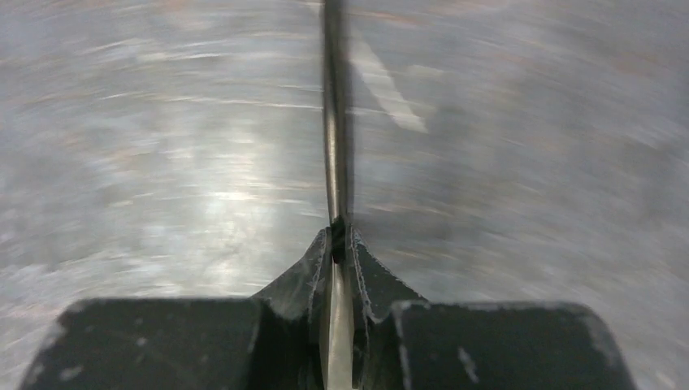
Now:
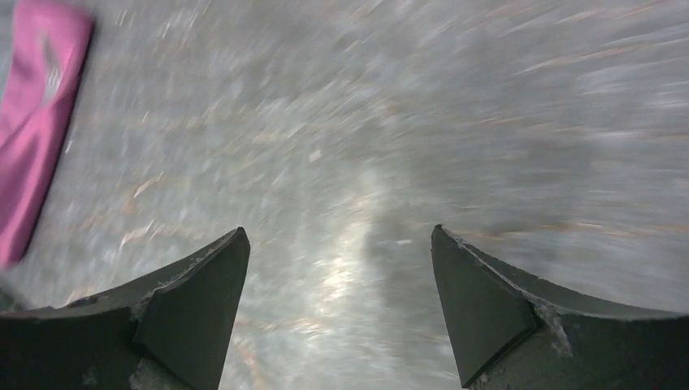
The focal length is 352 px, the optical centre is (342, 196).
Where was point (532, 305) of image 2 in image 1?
on the gripper
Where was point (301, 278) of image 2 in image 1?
out of view
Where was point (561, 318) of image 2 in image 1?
on the gripper
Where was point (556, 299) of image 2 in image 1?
on the gripper
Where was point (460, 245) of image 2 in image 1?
on the gripper
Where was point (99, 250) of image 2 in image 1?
out of view
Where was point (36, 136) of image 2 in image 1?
out of view
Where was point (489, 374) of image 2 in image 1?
on the gripper
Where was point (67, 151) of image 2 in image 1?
out of view
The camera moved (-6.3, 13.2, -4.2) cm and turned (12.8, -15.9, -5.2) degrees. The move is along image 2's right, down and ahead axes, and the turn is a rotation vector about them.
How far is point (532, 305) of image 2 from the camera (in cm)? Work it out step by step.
Same point in image 1: it moves with the camera, so can't triangulate
Estimated depth ~ 7.2 cm
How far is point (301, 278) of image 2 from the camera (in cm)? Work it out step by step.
Same point in image 1: out of view, so can't triangulate
Estimated depth ~ 22.6 cm
